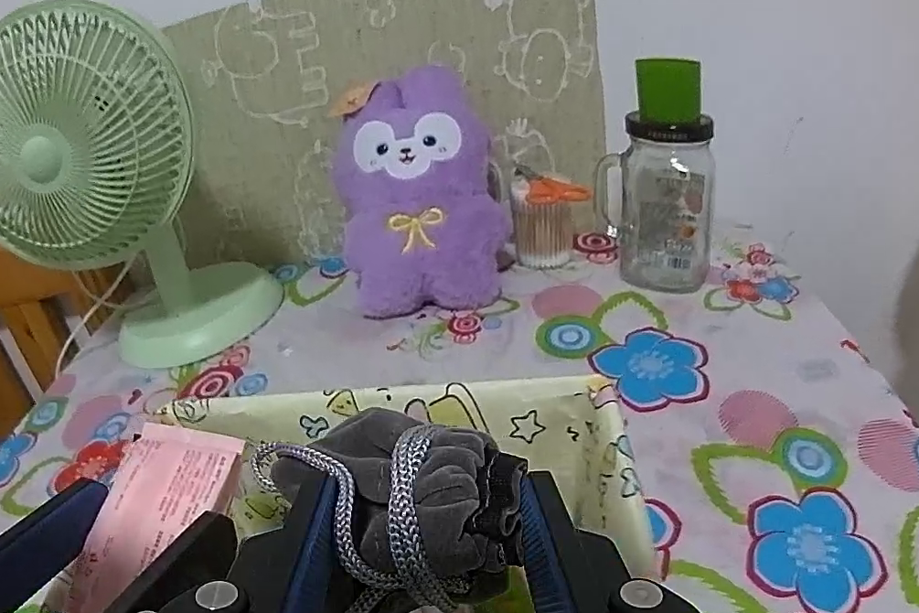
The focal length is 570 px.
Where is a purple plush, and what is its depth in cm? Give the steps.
Location: (423, 228)
Opposite edges: (344, 203), (486, 181)
Size in pixels = sqrt((486 - 344)**2 + (203 - 181)**2) = 144 px
Real size ~ 12.0 cm
Distance from the camera = focal length * real size / size in pixels = 570 * 12.0 / 144 = 47.5 cm
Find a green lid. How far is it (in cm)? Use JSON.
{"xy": [667, 83], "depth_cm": 35.5}
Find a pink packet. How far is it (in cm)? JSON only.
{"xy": [175, 476], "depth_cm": 14.9}
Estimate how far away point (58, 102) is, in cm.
29.8
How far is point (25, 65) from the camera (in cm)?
28.2
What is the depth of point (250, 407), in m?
0.23
